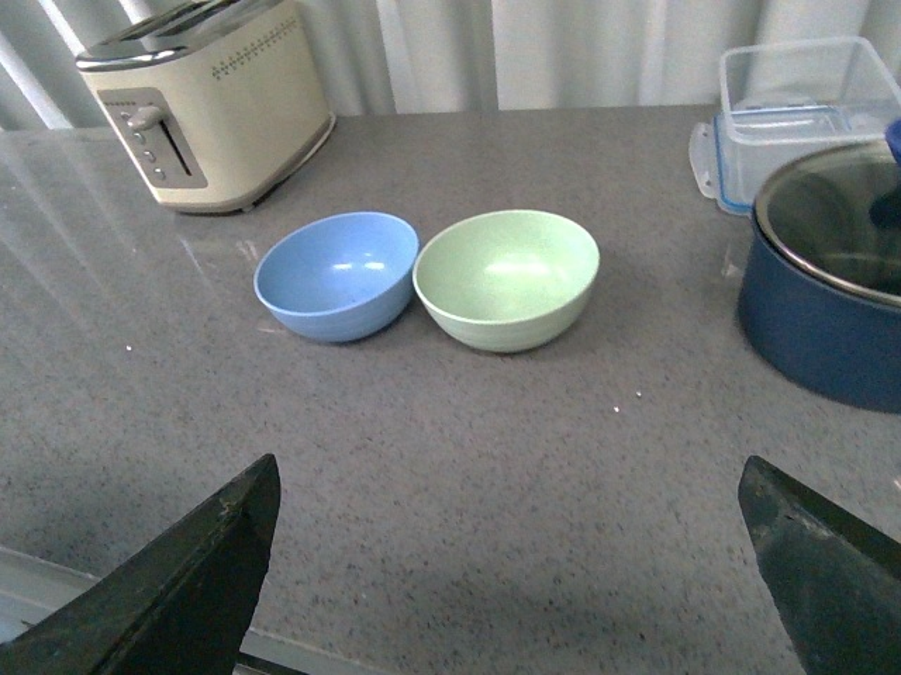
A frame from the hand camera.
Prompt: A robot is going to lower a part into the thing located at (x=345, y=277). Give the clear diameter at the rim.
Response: 12.9 cm

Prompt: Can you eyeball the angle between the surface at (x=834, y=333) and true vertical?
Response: 4°

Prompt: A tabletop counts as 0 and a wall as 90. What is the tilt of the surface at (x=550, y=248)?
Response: 69°

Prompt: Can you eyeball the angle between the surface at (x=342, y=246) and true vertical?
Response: 35°

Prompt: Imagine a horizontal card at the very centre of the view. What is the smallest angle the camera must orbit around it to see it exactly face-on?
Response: 47°

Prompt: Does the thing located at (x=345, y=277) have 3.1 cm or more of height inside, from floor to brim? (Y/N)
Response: Y

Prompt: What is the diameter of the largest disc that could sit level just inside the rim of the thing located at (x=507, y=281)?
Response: 12.9 cm

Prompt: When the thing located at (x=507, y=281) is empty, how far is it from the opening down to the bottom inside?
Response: 5.4 cm

